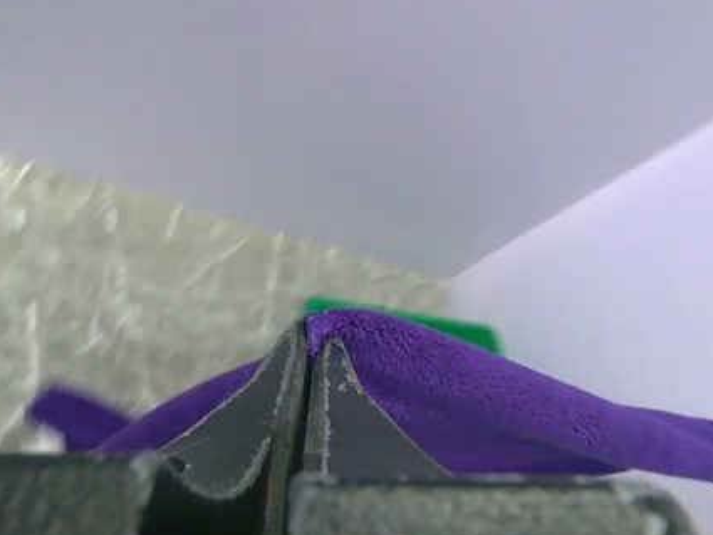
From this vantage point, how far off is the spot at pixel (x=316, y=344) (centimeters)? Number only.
13.4
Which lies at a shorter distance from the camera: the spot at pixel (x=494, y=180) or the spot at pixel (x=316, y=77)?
spot at pixel (x=316, y=77)
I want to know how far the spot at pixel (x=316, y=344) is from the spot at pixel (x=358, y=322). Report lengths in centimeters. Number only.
2.6
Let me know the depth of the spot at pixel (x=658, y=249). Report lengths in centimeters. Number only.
87.8
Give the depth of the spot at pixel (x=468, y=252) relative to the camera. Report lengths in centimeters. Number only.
106.5
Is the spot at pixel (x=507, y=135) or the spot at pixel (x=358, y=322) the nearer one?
spot at pixel (x=358, y=322)
